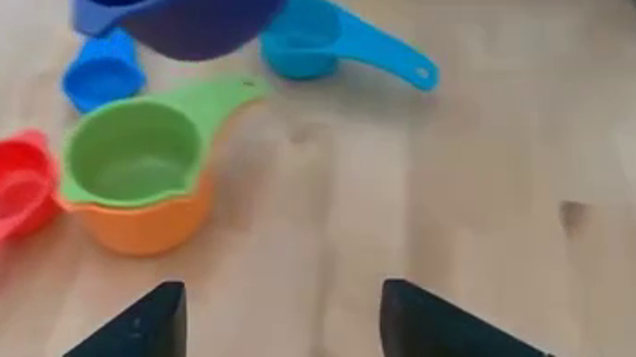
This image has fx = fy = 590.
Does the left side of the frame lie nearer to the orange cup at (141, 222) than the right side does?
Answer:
yes
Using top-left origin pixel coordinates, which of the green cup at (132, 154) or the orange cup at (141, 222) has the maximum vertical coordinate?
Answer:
the orange cup
